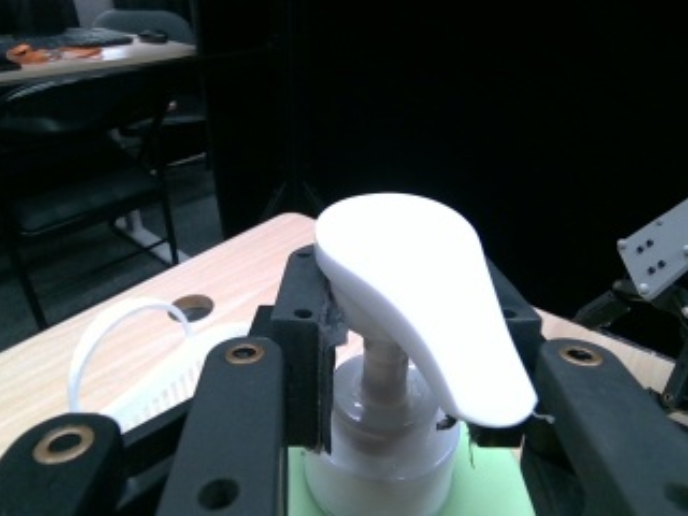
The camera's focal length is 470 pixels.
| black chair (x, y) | x=72, y=162 |
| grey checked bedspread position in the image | No grey checked bedspread visible |
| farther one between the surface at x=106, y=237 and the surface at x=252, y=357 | surface at x=106, y=237 |
